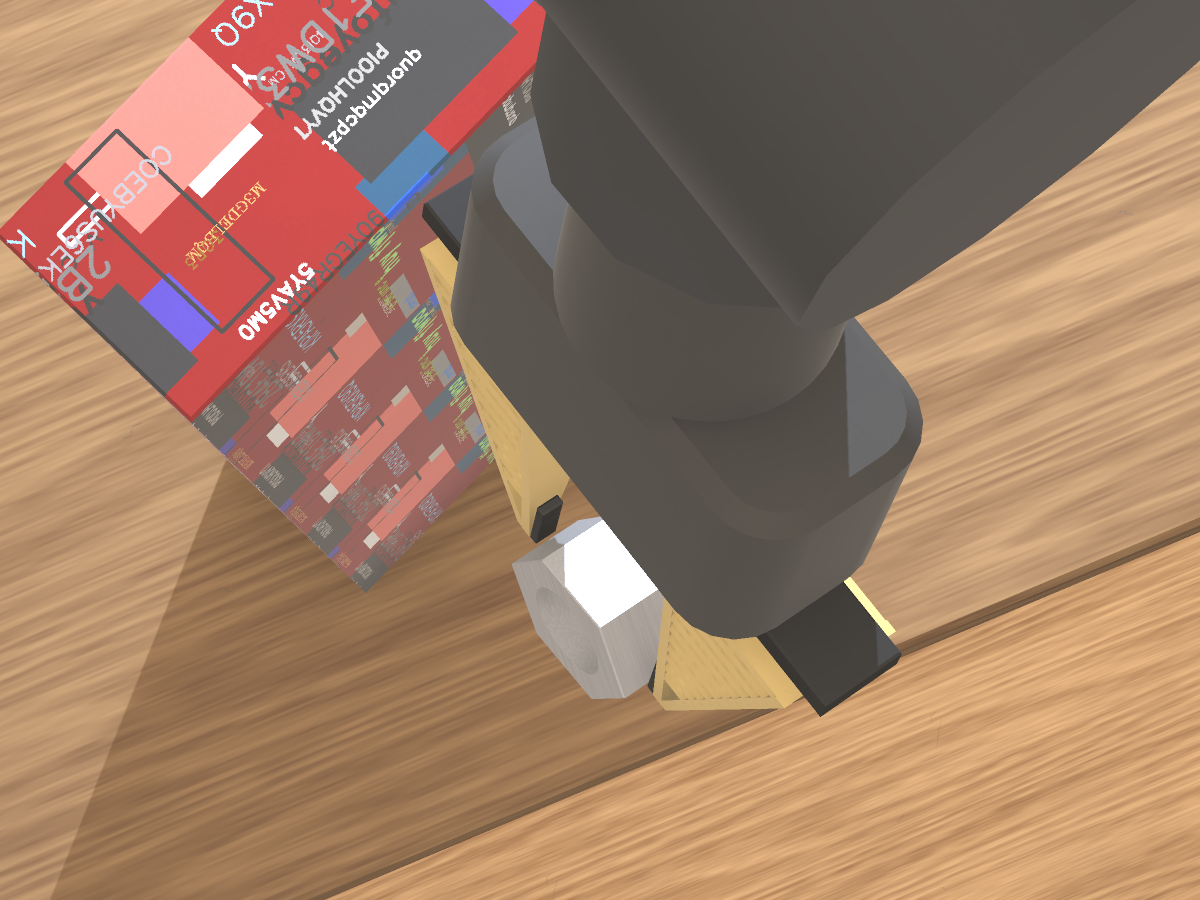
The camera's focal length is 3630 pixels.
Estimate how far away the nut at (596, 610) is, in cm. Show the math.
Physical span ≈ 3.4 cm
Edges: (544, 543), (649, 677)
Span in the image = √((649 − 544)² + (677 − 543)²) = 170 px
Depth = focal length × physical span / span in the image = 3630 × 3.4 / 170 = 72.6 cm
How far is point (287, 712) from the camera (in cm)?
106.1
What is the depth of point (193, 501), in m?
1.072
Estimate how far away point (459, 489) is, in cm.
106.0
